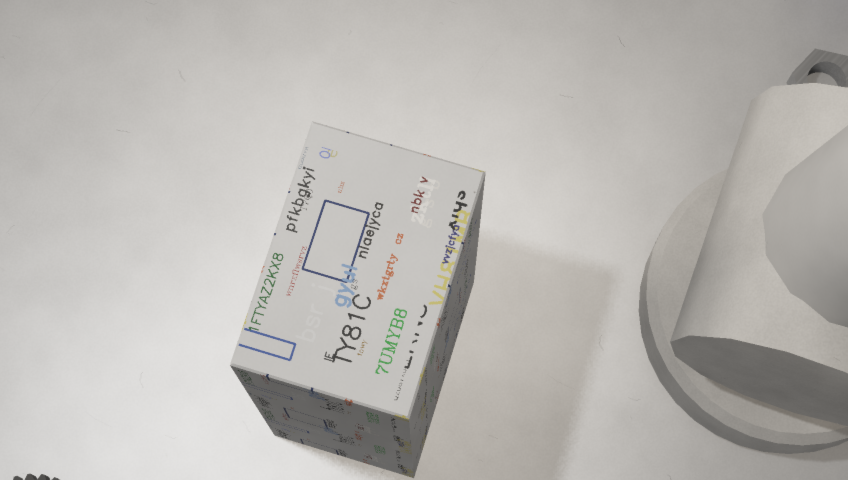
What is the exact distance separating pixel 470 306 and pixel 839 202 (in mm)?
234

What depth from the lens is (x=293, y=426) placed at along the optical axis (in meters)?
0.668

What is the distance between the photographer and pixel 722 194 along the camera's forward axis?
64.3 cm

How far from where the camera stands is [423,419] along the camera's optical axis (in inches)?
25.55

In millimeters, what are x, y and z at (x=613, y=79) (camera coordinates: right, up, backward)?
(83, 70, -758)

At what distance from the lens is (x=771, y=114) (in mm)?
630

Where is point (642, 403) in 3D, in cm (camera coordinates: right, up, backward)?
(9.1, -6.8, -72.3)

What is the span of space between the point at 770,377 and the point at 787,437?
0.066 meters

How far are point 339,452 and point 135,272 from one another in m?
0.118

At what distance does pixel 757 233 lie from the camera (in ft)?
1.996

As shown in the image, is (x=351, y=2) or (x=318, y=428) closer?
(x=318, y=428)

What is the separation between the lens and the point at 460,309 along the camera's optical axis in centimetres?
68.5

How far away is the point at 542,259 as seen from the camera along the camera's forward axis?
0.739 m

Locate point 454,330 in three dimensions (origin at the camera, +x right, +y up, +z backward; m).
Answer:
(0.012, -0.036, -0.687)

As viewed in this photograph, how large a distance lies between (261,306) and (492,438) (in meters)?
0.186

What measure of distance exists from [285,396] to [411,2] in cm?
24.0

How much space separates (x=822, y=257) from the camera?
1.823 ft

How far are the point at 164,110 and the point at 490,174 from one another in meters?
0.144

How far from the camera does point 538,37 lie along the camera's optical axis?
30.05 inches

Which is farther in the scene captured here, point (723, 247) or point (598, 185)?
point (598, 185)
